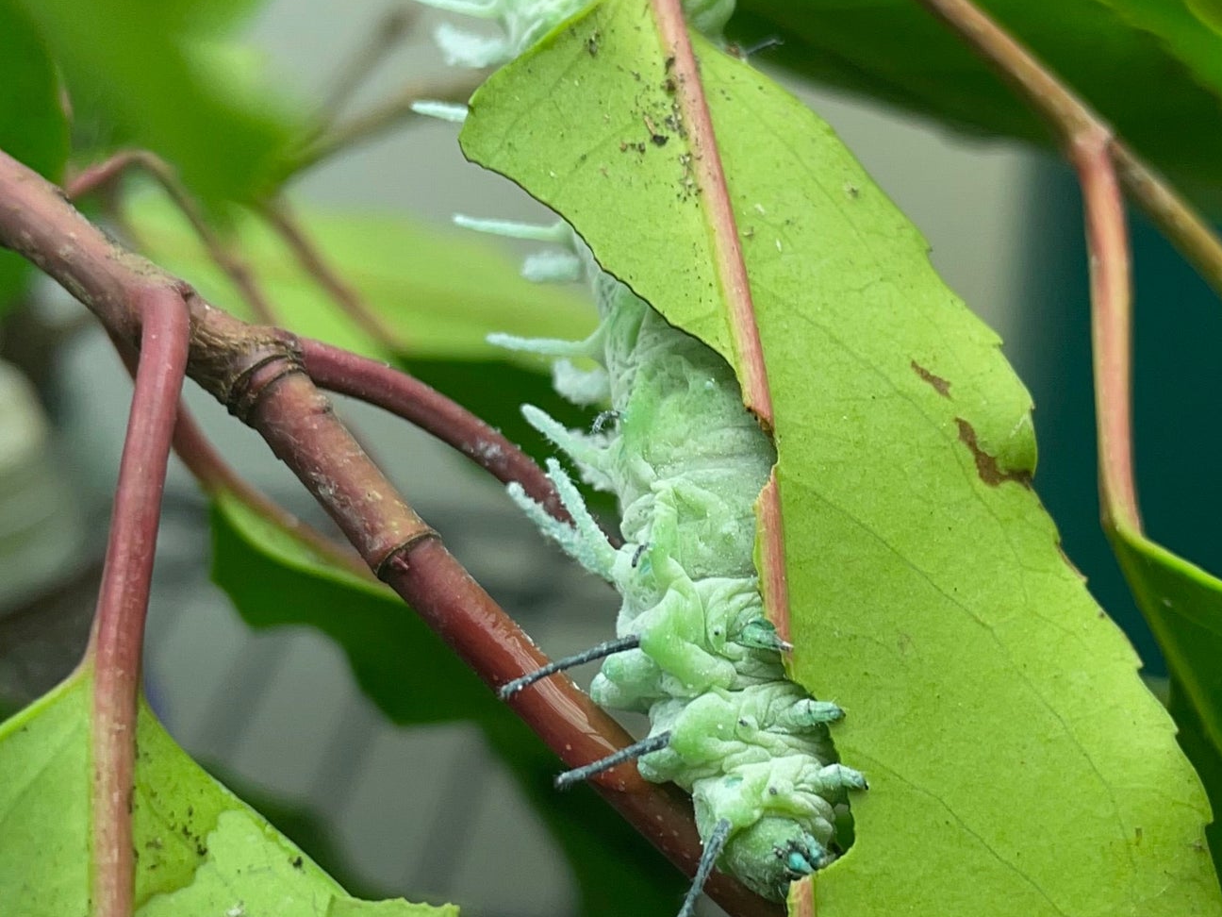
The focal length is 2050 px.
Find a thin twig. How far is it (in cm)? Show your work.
Location: (1107, 329)
Edges: (1098, 135), (1121, 530)
Size in pixels = √((1121 - 1098)² + (530 - 135)²) = 396 px
True size ≈ 3.1 cm
Depth = focal length × true size / size in pixels = 2050 × 3.1 / 396 = 16.0 cm
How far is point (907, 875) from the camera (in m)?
0.133
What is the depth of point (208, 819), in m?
0.142
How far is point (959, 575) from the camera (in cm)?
14.2
